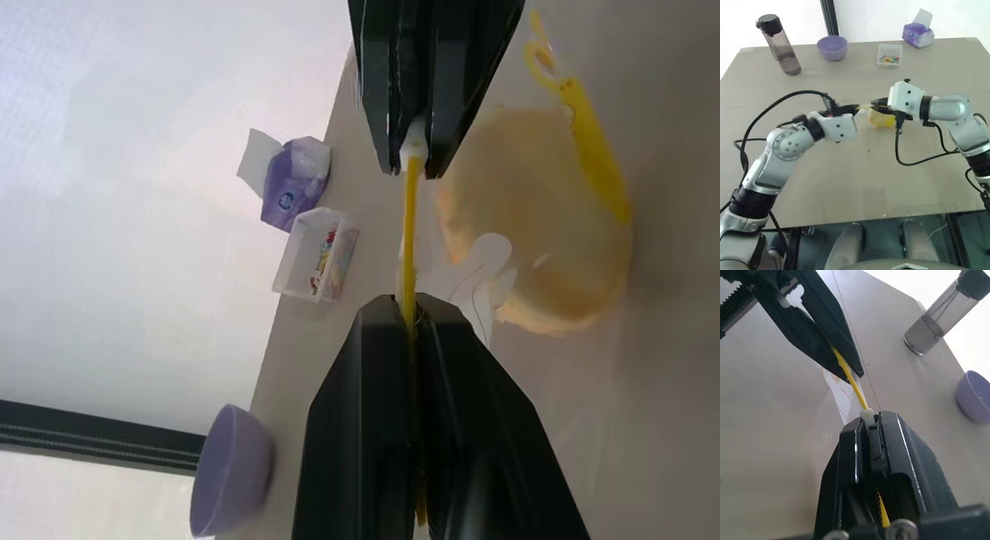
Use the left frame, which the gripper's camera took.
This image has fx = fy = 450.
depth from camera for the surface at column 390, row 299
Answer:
About 3.5 inches
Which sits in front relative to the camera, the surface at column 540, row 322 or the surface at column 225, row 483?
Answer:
The surface at column 540, row 322
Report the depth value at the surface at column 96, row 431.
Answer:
About 30.4 inches
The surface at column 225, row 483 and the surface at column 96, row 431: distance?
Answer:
About 17.6 inches
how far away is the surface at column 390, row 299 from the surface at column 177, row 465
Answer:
About 34.5 inches
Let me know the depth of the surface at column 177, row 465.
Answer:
About 32.2 inches
